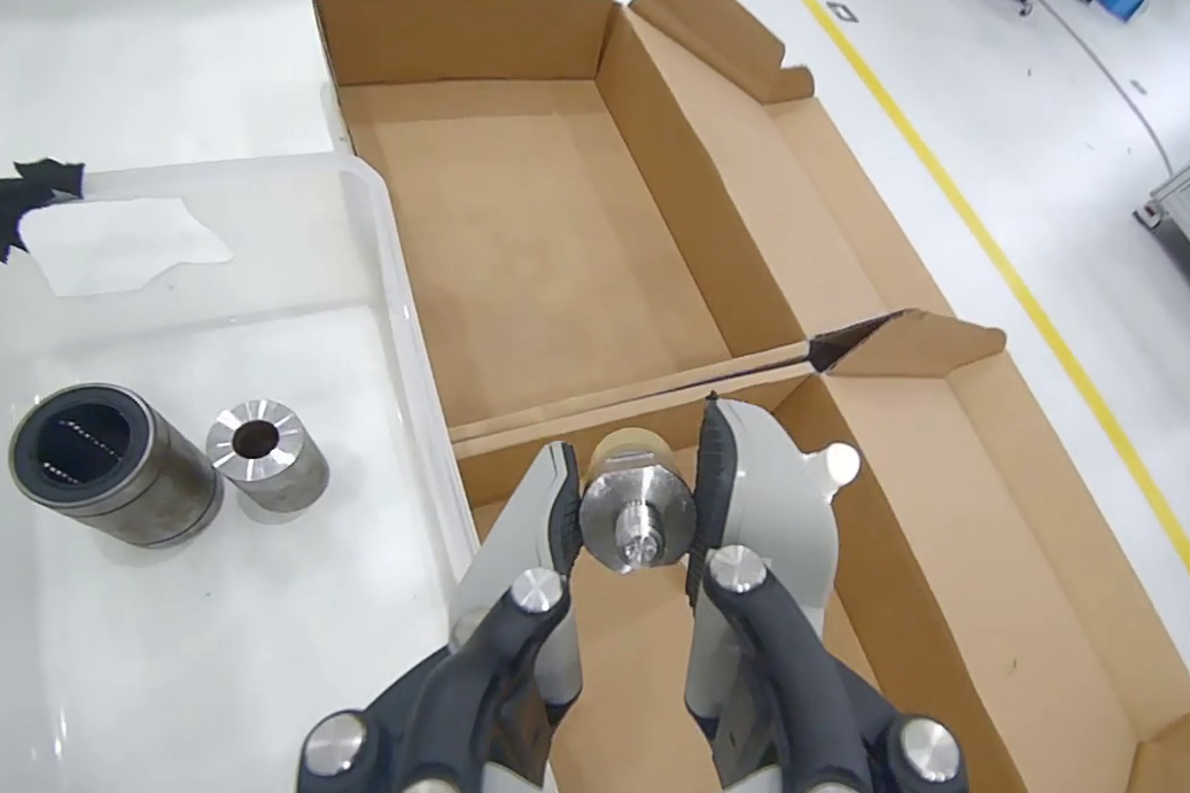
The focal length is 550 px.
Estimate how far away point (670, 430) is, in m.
0.315
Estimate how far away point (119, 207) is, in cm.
22.0
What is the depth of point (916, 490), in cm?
32.8
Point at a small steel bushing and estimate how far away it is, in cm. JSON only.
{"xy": [264, 457], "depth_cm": 23.4}
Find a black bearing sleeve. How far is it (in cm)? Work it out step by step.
Pixel: (114, 481)
Edges: (91, 527), (147, 401)
Size in the image = sqrt((147 - 91)^2 + (527 - 401)^2) = 138 px
Real size: about 5.4 cm
Depth = focal length * real size / size in the image = 550 * 5.4 / 138 = 21.5 cm
